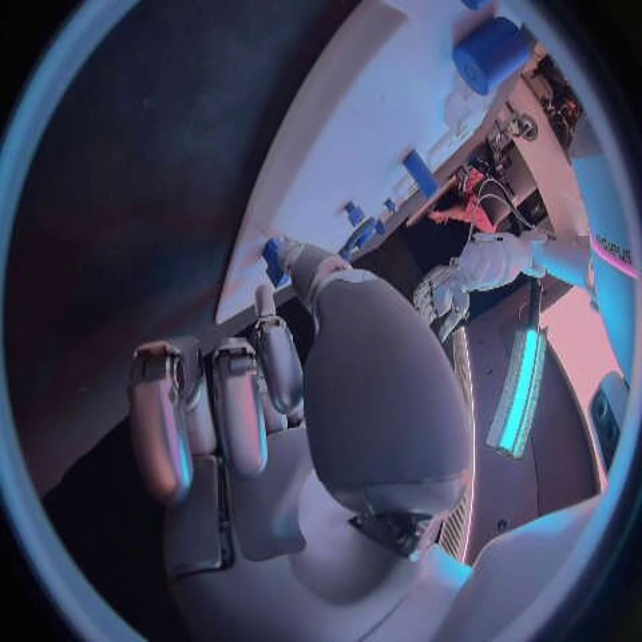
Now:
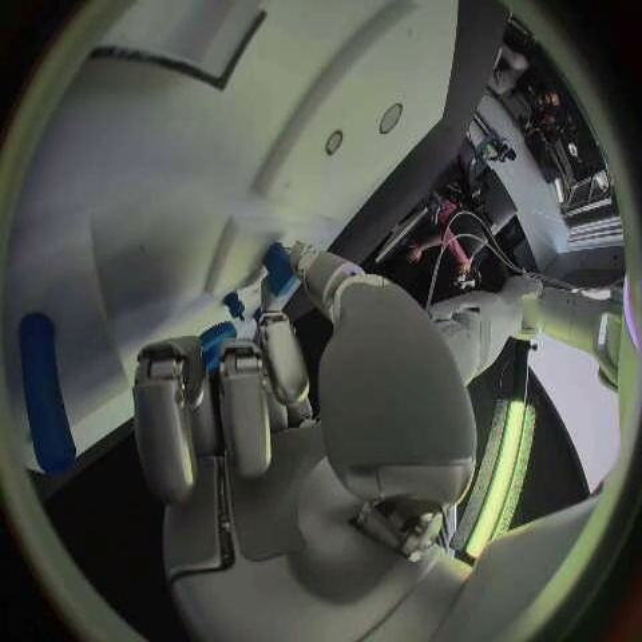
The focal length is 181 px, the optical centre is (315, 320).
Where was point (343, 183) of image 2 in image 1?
[441, 157]
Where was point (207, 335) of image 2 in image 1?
[370, 220]
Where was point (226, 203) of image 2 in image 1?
[423, 155]
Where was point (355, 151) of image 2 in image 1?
[450, 145]
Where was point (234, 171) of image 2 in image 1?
[431, 146]
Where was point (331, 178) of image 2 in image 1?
[441, 154]
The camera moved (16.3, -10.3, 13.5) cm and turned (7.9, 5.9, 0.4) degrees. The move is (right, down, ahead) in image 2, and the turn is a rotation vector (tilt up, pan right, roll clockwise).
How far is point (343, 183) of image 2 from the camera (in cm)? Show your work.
In image 1: (441, 157)
Lens distortion: too large to triangulate
Depth: about 12.5 cm
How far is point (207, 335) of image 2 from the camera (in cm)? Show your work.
In image 1: (370, 220)
Lens distortion: too large to triangulate
Depth: about 15.6 cm
